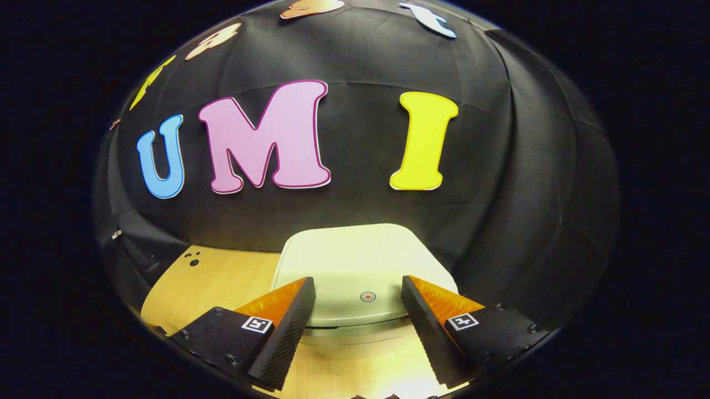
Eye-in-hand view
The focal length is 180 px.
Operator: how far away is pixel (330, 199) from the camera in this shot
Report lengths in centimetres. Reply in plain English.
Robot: Roughly 46.9 centimetres.
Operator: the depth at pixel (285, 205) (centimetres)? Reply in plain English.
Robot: It's 46.7 centimetres away.
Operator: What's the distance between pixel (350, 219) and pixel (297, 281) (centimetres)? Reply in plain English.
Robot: I'd say 37.9 centimetres.
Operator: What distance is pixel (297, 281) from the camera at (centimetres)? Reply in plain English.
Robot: 13.7 centimetres, roughly.
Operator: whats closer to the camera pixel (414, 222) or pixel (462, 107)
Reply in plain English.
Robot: Going with pixel (462, 107).
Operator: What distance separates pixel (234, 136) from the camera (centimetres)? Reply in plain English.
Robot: Close to 33.2 centimetres.
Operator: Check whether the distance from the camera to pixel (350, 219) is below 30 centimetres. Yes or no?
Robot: No
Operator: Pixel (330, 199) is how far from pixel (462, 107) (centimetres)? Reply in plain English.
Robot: ~46.8 centimetres
